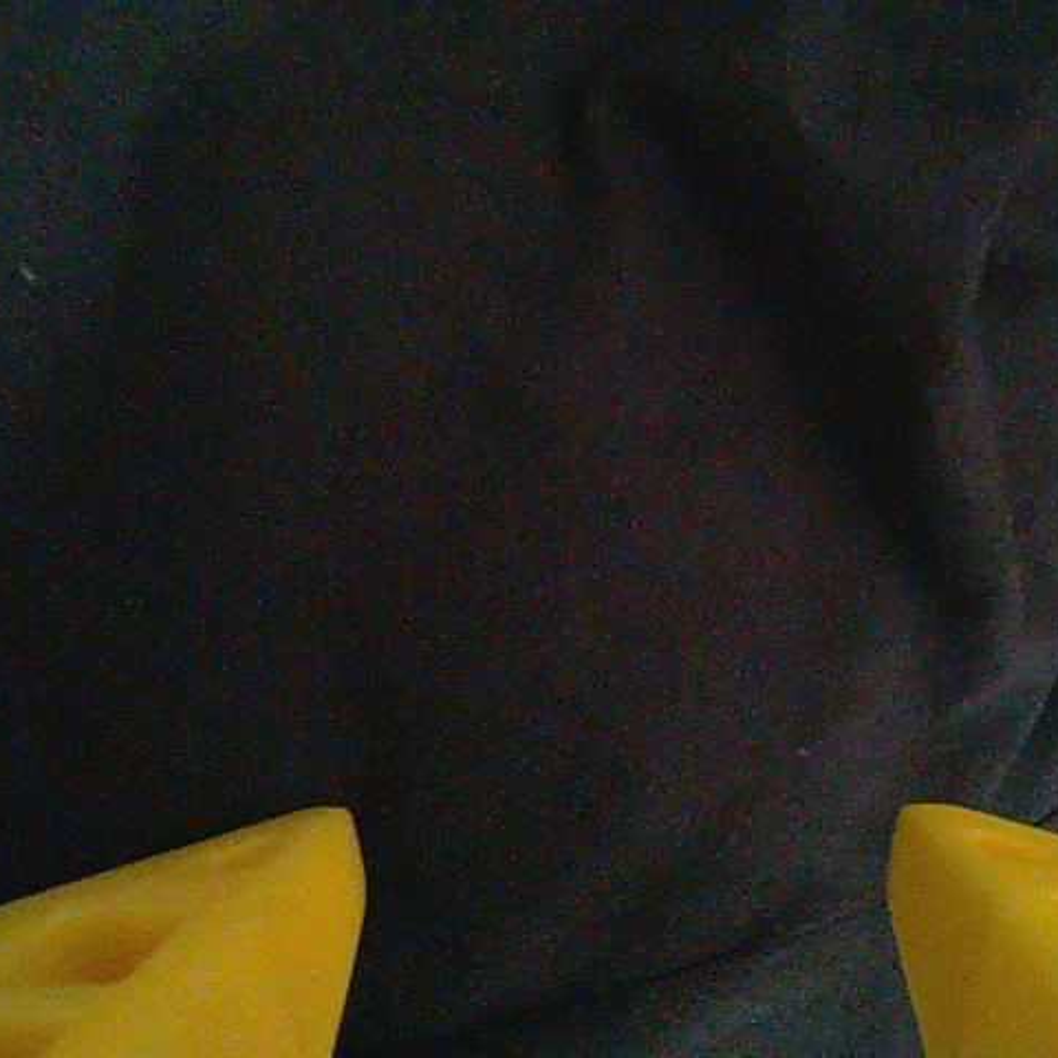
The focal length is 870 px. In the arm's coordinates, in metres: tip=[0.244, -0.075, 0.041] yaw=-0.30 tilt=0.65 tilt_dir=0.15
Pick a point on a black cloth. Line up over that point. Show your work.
Black cloth: at (618, 450)
Spot straight below the gripper: (545, 787)
Offset right in the picture ≈ 0.014 m
Offset up in the picture ≈ 0.041 m
Picture right, in the arm's axes = (cos(yaw), sin(yaw)) = (cos(-0.30), sin(-0.30)) = (0.955, -0.296)
Picture up, in the arm's axes = (-sin(yaw), cos(yaw)) = (0.296, 0.955)
Move = offset right × picture right + offset up × picture up = 0.014 × (0.955, -0.296) + 0.041 × (0.296, 0.955) = (0.026, 0.035) m
New position = tip + move = (0.244, -0.075) + (0.026, 0.035) = (0.270, -0.040) m
Length of the move = √(0.026² + 0.035²) = 0.044 m
Lined up to begin with (within 0.02 m)? 0.044 ≥ 0.02, so no
